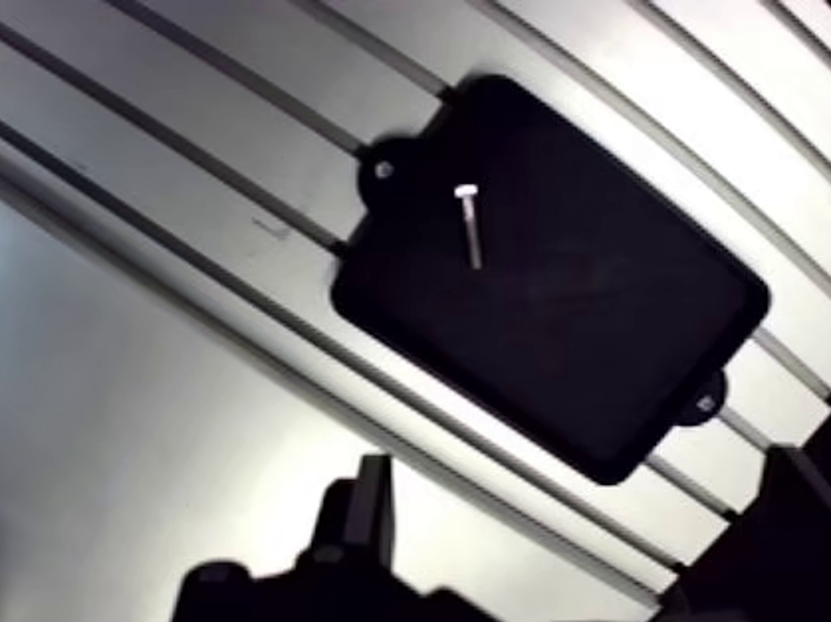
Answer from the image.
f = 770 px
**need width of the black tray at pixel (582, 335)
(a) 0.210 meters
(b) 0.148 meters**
(b) 0.148 meters

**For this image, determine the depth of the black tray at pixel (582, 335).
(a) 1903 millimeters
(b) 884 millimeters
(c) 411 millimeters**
(c) 411 millimeters

